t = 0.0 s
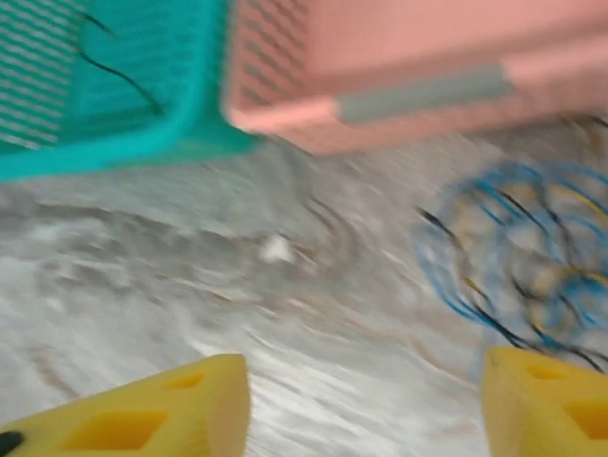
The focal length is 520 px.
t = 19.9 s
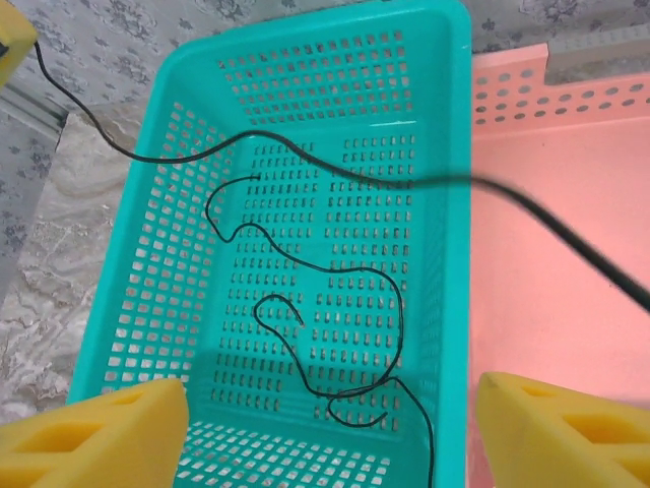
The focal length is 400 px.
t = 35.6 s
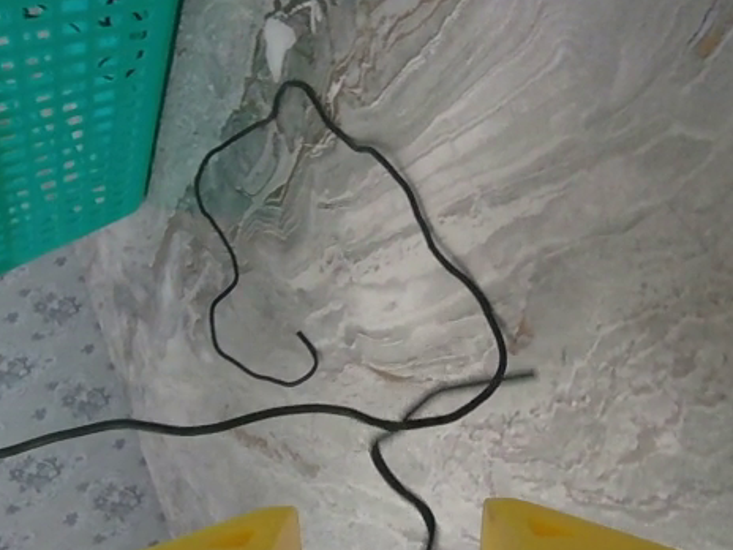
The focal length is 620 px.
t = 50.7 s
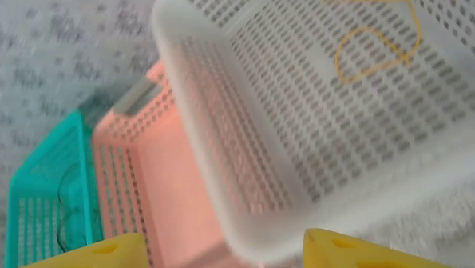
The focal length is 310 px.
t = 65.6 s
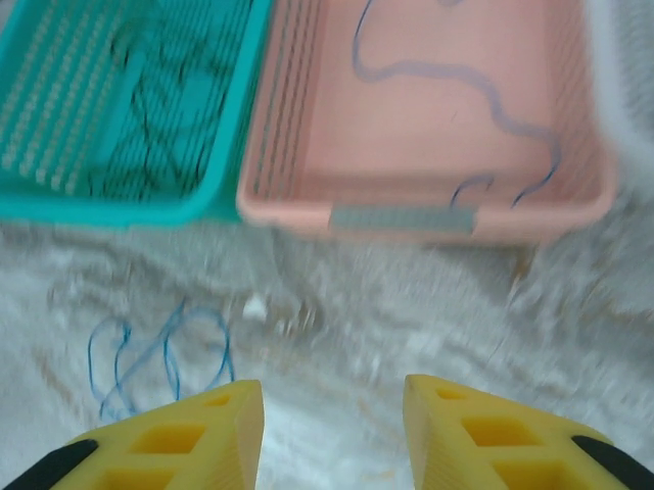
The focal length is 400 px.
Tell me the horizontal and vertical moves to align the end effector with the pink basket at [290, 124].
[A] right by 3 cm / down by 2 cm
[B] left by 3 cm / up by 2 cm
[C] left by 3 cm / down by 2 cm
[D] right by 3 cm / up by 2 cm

[B] left by 3 cm / up by 2 cm

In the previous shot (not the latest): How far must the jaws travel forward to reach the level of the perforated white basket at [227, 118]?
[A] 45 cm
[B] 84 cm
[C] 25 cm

[C] 25 cm

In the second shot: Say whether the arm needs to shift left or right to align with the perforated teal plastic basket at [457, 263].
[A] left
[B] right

[B] right

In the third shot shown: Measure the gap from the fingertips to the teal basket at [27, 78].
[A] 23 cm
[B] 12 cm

[A] 23 cm

